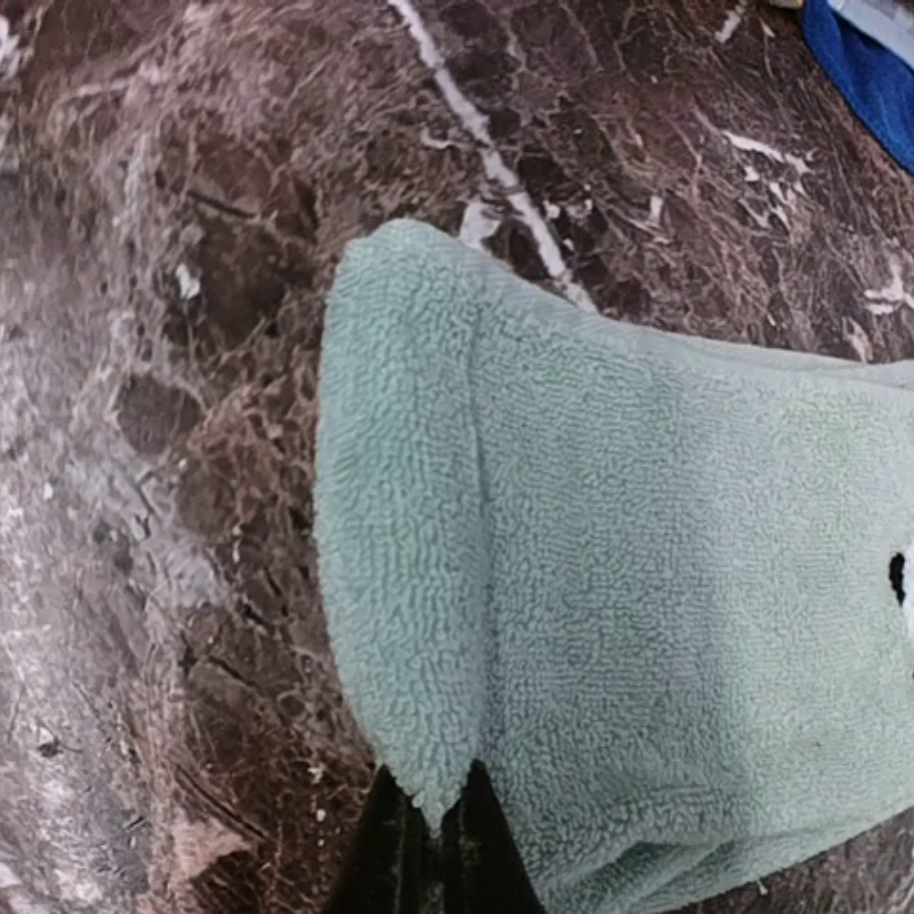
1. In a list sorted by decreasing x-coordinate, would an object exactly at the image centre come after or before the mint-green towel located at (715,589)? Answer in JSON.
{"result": "after"}
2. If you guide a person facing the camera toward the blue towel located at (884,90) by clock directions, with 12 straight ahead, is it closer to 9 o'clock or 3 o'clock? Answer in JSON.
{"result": "9 o'clock"}
